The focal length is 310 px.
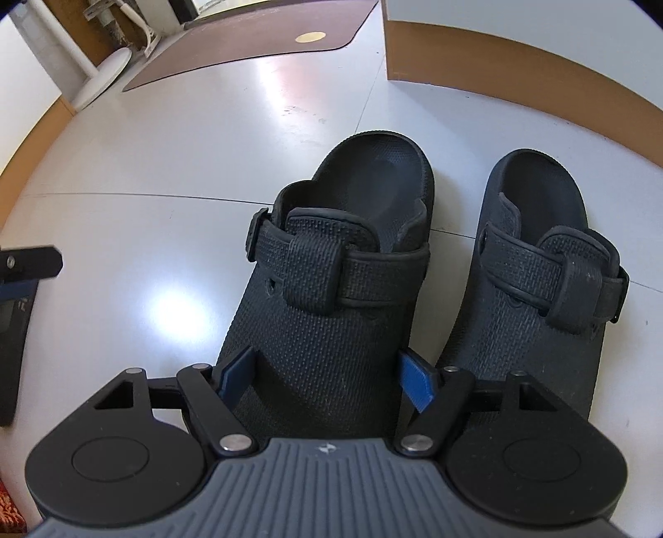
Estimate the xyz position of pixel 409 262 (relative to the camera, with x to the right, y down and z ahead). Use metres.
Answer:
(0.036, -0.008, 0.134)

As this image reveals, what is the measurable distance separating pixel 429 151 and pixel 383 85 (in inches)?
5.44

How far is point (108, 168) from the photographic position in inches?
14.90

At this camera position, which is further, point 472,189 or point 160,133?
point 160,133

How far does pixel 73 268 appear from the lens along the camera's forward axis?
0.997 feet

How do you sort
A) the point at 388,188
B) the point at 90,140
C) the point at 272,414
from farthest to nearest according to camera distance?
the point at 90,140 → the point at 388,188 → the point at 272,414

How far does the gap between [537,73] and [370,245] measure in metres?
0.339

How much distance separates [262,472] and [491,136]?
353 millimetres

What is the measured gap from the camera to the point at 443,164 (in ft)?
0.879

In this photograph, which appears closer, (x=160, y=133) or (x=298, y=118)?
(x=298, y=118)

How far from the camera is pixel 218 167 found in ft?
1.032

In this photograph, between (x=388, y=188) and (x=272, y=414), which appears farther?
(x=388, y=188)

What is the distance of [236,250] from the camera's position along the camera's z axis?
0.264 meters

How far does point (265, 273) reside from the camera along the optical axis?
149 mm

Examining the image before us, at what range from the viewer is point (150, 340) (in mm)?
244

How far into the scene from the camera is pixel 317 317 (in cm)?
13.1

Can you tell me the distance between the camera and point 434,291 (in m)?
0.222

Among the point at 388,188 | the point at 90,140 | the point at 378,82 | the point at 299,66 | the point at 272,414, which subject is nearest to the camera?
the point at 272,414

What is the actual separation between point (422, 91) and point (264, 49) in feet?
1.082

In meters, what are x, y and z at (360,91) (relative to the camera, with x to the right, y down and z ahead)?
(0.039, -0.239, 0.335)

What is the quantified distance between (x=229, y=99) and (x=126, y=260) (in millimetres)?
272

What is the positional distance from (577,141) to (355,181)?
1.026 feet

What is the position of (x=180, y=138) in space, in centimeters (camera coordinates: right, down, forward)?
(-20.7, -19.9, 35.9)
